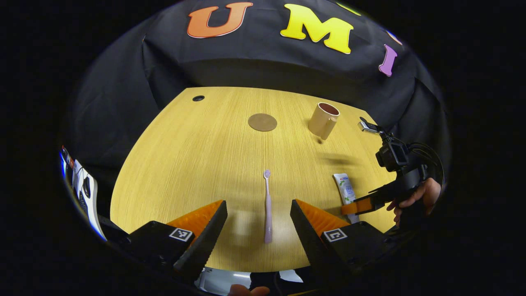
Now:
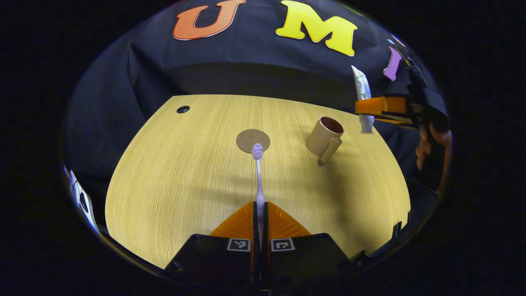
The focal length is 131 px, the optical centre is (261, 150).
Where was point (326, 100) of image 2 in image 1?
[325, 93]
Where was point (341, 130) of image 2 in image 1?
[337, 113]
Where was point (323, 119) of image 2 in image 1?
[321, 104]
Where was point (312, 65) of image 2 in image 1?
[313, 62]
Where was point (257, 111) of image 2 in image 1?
[265, 99]
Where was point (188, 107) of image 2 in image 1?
[203, 97]
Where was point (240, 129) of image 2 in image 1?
[251, 113]
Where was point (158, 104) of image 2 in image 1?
[172, 95]
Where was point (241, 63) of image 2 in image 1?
[250, 60]
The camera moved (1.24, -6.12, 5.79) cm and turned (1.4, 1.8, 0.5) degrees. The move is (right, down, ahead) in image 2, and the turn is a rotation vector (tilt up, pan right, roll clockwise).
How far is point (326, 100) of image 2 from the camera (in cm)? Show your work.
In image 1: (325, 93)
Lens distortion: too large to triangulate
Estimated depth ~ 57.0 cm
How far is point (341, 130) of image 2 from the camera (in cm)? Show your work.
In image 1: (337, 113)
Lens distortion: too large to triangulate
Estimated depth ~ 29.7 cm
